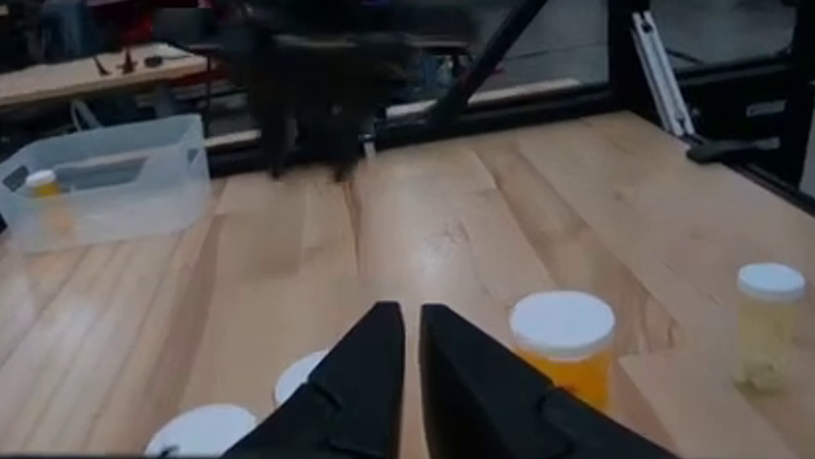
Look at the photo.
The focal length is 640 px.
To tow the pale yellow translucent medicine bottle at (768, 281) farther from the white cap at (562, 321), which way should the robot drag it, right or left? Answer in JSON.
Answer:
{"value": "right"}
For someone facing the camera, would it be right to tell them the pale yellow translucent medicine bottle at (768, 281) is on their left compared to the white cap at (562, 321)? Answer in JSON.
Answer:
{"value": "yes"}
